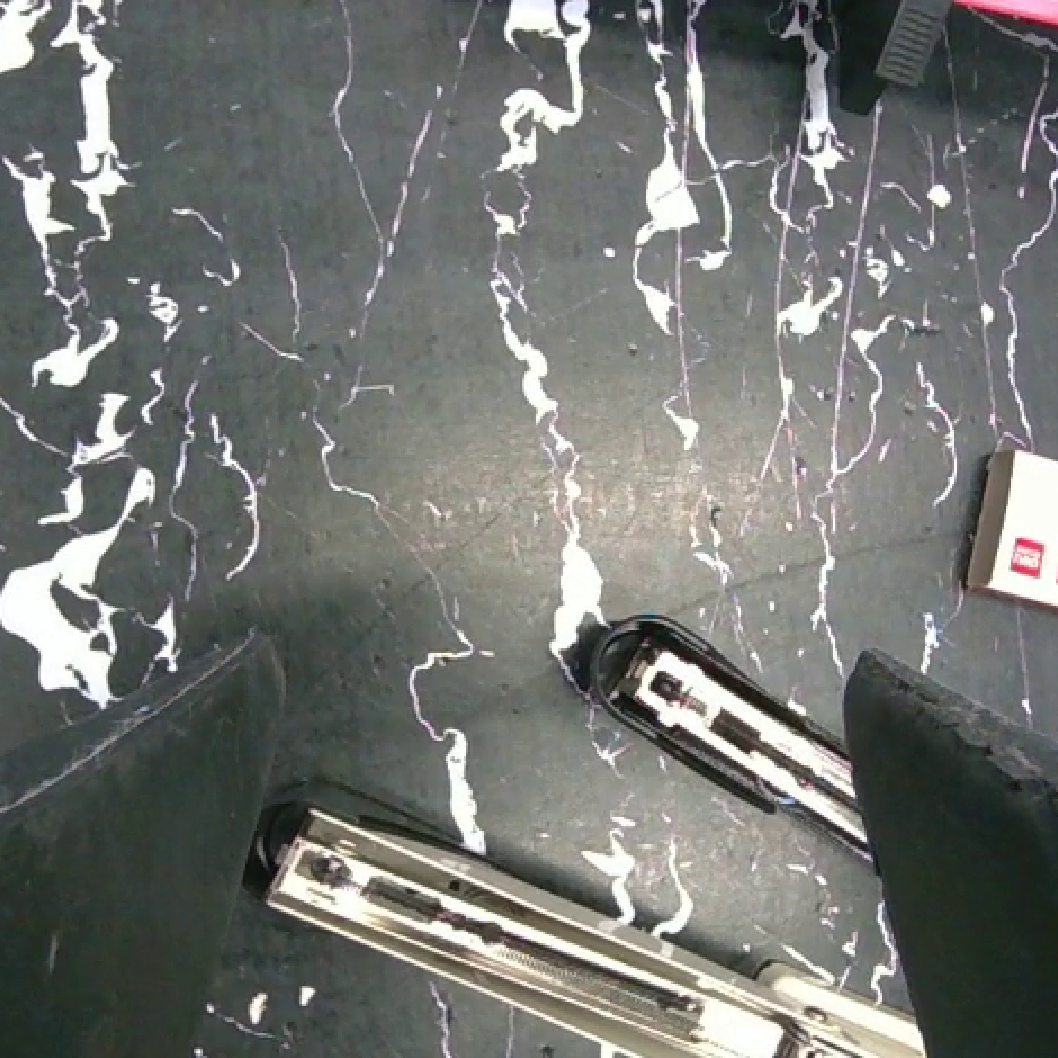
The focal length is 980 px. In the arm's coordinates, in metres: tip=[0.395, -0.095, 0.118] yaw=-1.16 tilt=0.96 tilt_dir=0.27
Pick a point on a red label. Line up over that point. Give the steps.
Red label: at (1027, 552)
Going straight down, the gripper lands at: (484, 645)
Gap right in the image ~ 0.147 m
Gap up in the image ~ 0.024 m
Image right, in the arm's axes = (cos(yaw), sin(yaw)) = (cos(-1.16), sin(-1.16)) = (0.399, -0.917)
Image up, in the arm's axes = (-sin(yaw), cos(yaw)) = (0.917, 0.399)
Move = gap right * image right + gap up * image up = 0.147 * (0.399, -0.917) + 0.024 * (0.917, 0.399) = (0.081, -0.125) m
Goal = tip + move = (0.395, -0.095) + (0.081, -0.125) = (0.476, -0.220) m
Length of the move = sqrt(0.081**2 + (-0.125)**2) = 0.149 m
Lined up before moving (within 0.02 m)? 0.149 >= 0.02, so no
